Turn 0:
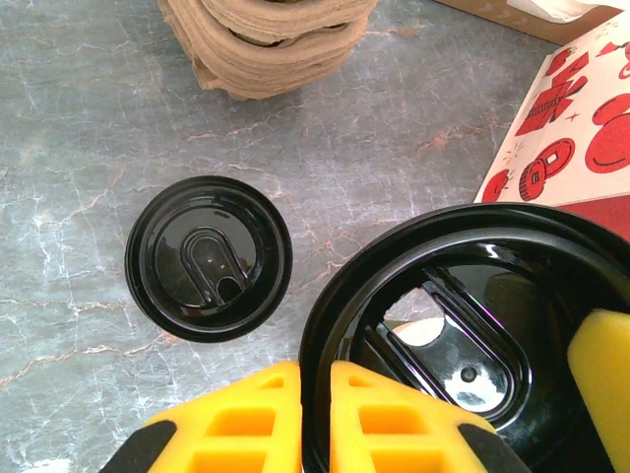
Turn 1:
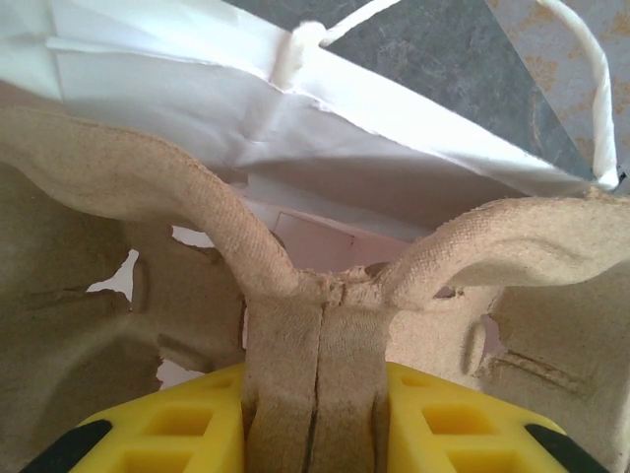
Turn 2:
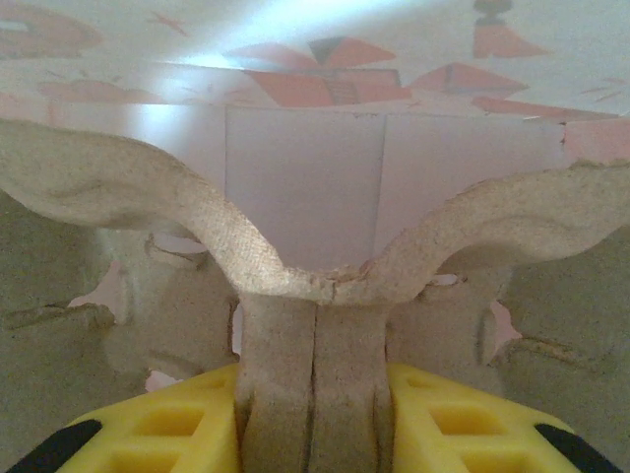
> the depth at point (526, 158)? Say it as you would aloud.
sixteen centimetres
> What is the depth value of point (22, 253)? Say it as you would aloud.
ten centimetres
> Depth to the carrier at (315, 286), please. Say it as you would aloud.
six centimetres
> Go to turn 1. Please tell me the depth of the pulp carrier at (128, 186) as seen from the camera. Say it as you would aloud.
seven centimetres
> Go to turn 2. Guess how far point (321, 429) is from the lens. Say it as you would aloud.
seven centimetres
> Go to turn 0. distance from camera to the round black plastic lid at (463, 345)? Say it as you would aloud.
eleven centimetres
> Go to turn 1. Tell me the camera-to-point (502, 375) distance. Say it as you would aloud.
fourteen centimetres
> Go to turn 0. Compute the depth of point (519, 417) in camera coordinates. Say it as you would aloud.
eleven centimetres
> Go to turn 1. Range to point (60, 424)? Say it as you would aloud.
eleven centimetres
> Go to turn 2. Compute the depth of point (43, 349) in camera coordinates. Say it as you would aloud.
eleven centimetres
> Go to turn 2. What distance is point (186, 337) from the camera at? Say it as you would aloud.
eleven centimetres
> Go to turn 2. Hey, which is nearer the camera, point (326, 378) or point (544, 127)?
point (326, 378)
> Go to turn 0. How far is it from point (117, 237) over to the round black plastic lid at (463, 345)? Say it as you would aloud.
twenty-two centimetres
